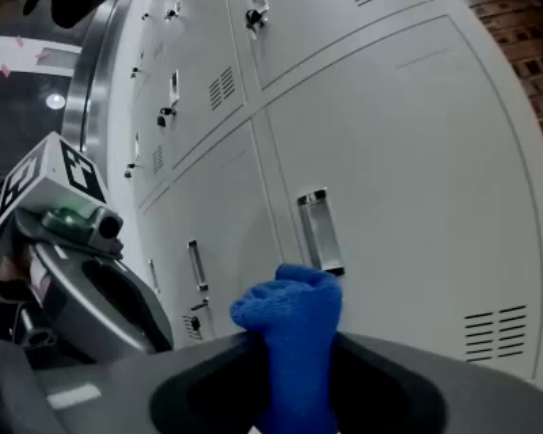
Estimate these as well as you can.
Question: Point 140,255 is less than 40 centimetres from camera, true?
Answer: No

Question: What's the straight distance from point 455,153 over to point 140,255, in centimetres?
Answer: 70 centimetres

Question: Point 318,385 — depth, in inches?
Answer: 3 inches

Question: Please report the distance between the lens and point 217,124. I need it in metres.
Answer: 0.34 metres

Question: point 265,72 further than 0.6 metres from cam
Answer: No

